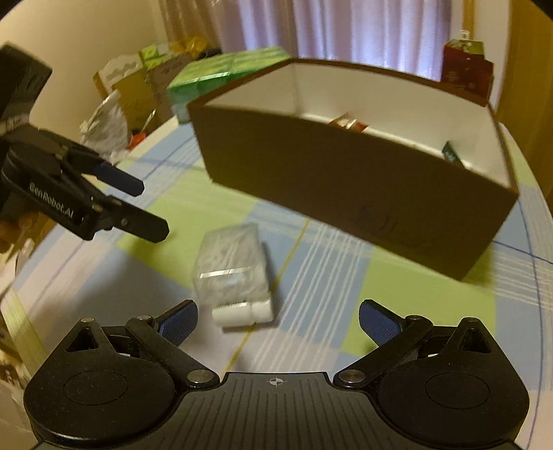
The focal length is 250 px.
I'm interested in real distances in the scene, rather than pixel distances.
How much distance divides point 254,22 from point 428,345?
5.209 ft

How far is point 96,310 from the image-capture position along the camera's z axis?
227 millimetres

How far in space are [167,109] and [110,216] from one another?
1156mm

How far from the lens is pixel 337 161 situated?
201mm

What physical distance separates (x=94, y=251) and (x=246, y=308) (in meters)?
0.241

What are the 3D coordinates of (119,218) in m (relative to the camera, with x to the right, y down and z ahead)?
(-0.093, -0.012, 0.135)

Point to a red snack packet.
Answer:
(347, 124)

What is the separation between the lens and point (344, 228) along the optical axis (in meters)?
0.256

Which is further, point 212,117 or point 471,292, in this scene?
point 212,117

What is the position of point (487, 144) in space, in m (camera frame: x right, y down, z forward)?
(0.274, -0.123, 0.231)

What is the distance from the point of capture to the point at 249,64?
42.3cm

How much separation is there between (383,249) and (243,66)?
42.6cm

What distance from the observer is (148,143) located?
18.04 inches

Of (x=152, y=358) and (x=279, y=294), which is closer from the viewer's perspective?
(x=152, y=358)

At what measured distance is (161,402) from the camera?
0.145 ft

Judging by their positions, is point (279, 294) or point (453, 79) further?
point (453, 79)

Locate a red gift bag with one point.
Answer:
(467, 69)

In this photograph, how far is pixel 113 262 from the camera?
26.9 cm

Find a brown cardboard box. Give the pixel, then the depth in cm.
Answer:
(346, 173), 20.4 cm

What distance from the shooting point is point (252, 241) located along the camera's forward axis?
217mm
